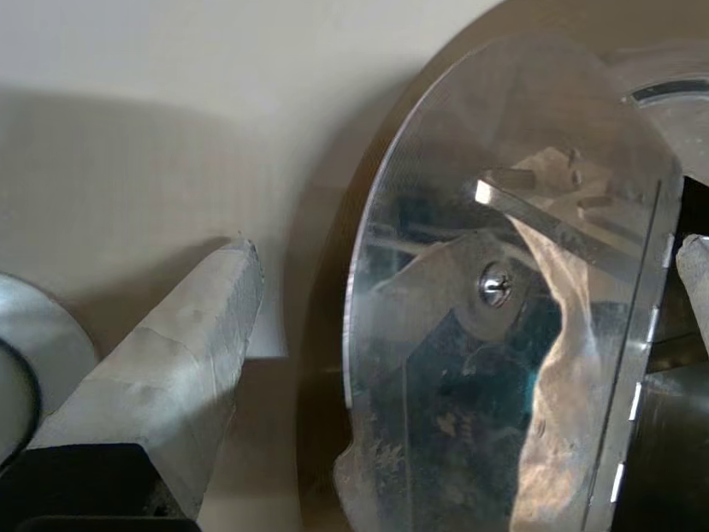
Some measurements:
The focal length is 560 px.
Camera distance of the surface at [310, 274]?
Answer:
0.152 metres.
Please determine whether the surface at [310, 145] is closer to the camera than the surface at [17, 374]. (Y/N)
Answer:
N.
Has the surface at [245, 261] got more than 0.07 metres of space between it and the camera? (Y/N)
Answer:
Y.
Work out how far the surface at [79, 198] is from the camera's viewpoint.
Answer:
0.137 metres.
